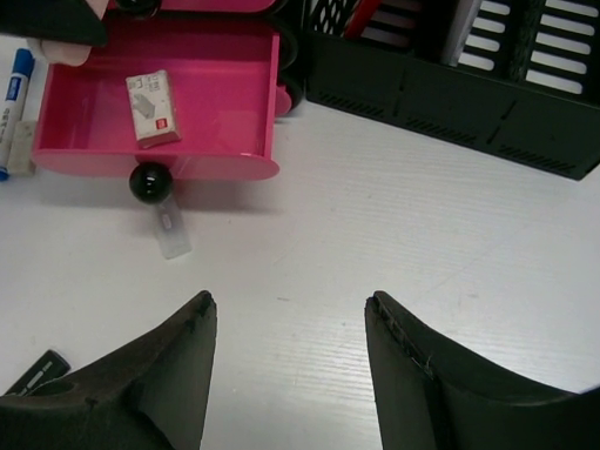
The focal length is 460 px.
Query: Looking at this photo, what's the depth of the small white box near [154, 106]?
Result: 34cm.
Query: Give the depth of point [103, 140] relative to the camera.
Result: 35cm.
Query: the depth at point [148, 294]?
Result: 37cm.
